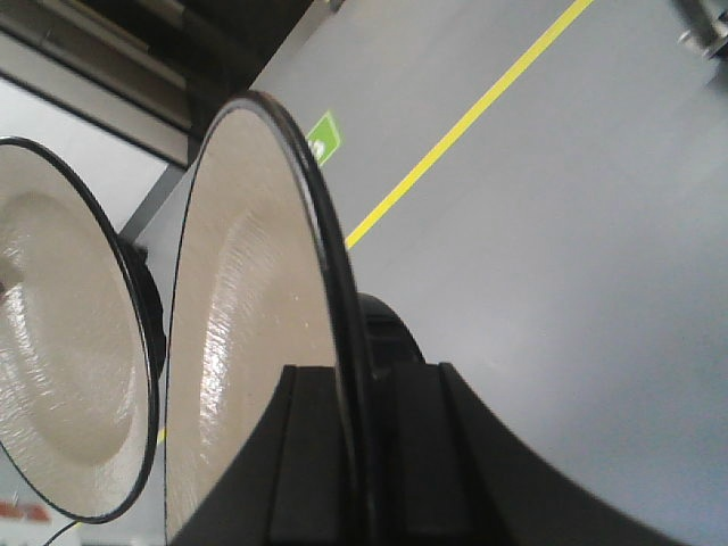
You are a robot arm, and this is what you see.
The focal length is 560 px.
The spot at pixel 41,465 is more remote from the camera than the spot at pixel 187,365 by 8.6 cm.
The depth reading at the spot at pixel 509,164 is 156.8 cm.
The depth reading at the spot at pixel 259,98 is 13.7 cm.
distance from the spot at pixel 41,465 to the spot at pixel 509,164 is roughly 142.4 cm
